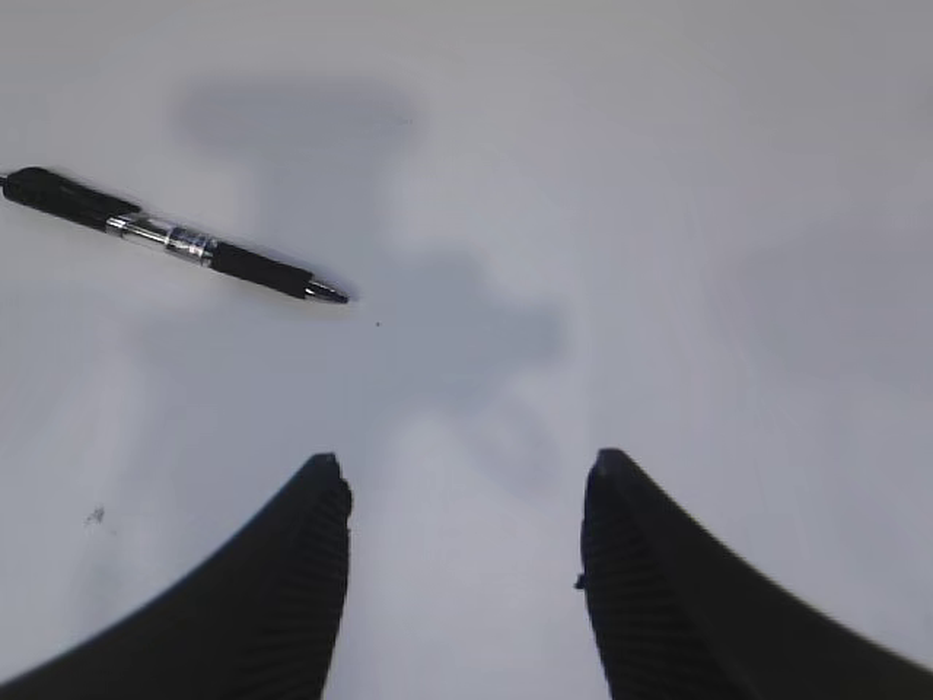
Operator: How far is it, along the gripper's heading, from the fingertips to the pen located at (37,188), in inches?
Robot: 7.2 in
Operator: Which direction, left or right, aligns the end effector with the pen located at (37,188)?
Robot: Left
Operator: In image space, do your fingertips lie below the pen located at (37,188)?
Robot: Yes
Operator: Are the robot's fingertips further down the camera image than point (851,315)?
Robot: Yes
